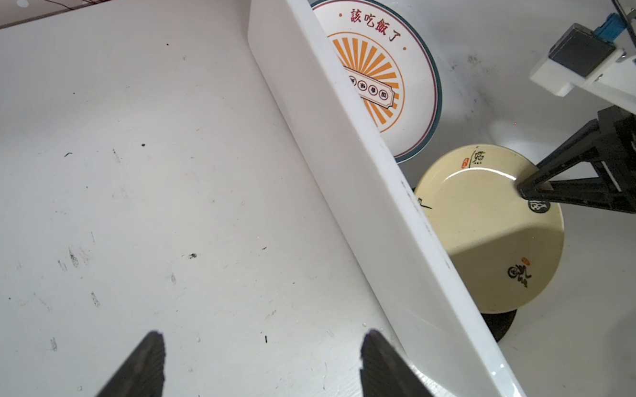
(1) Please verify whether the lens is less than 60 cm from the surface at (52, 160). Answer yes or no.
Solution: yes
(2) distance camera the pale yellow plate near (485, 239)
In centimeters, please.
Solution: 37.4 cm.
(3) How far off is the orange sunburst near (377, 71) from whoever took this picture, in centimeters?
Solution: 35.9 cm.
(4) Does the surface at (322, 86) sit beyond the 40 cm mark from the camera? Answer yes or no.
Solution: no
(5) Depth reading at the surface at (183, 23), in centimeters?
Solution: Depth: 30.9 cm.
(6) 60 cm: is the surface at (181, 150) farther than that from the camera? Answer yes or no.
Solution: no
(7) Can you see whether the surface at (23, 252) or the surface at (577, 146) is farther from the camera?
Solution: The surface at (577, 146) is farther.
